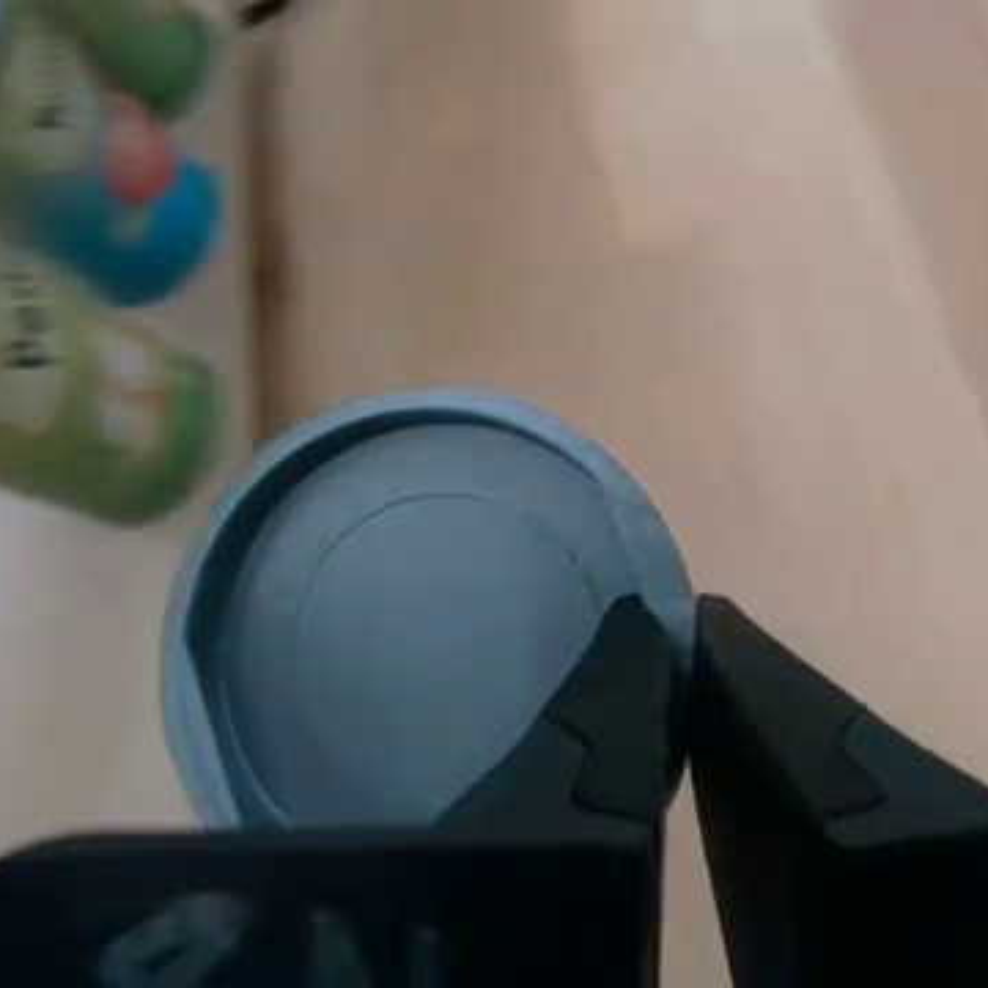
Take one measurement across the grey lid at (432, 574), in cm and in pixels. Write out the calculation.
Physical size ≈ 6.2 cm
Edges: (176, 754), (605, 454)
Size in the image = √((605 - 176)² + (754 - 454)²) = 523 px
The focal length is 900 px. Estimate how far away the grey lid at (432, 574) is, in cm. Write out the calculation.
Distance = focal length · physical size / size in the image = 900 · 6.2 / 523 = 10.7 cm
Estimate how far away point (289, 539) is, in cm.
11.4
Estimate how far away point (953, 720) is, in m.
0.248
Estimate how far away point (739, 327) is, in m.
0.304
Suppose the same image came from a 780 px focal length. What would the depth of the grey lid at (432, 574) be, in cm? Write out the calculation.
Distance = focal length · physical size / size in the image = 780 · 6.2 / 523 = 9.2 cm
